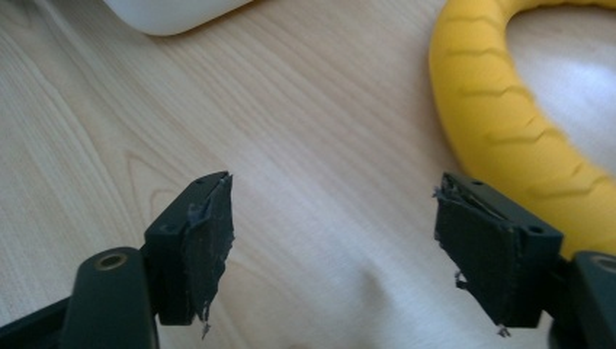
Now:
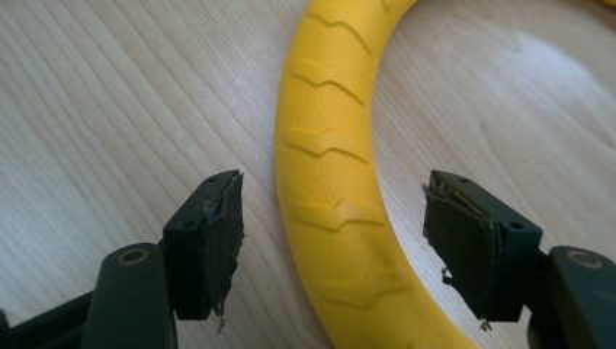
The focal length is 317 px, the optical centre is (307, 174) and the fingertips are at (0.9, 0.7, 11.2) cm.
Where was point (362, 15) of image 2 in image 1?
[494, 11]
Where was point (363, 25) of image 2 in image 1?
[497, 18]
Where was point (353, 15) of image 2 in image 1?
[489, 10]
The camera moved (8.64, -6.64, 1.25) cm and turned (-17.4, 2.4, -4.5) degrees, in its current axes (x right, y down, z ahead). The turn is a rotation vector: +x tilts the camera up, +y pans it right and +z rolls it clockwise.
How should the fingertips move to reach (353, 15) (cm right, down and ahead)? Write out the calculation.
In image 1: (489, 10)
Lens distortion: small
Corrected for the turn = (489, 10) rotated by (17.4, -2.4, 4.5) degrees = (531, -113)
Disparity in x = 531 − 353 = 178 px
Pixels from centre = 531 − 307 = 224 px
Depth = (focal length × move right − pixels from centre × move ahead) / disparity = (317 × 8.64 − 224 × 1.25) / 178 = (2738.88 − 280) / 178 = 2458.88 / 178 = 13.8 cm
Right of the camera = (x − centre x) × depth / focal length = (353 − 307) × 13.8 / 317 = 2.0 cm
Down from the camera = (y − centre y) × depth / focal length = (15 − 174) × 13.8 / 317 = -6.9 cm
Offset = (right, down, depth) − fingertips = (2.0, -6.9, 13.8) − (0.9, 0.7, 11.2) = (1.1, -7.6, 2.6) cm
Between the fingers? no
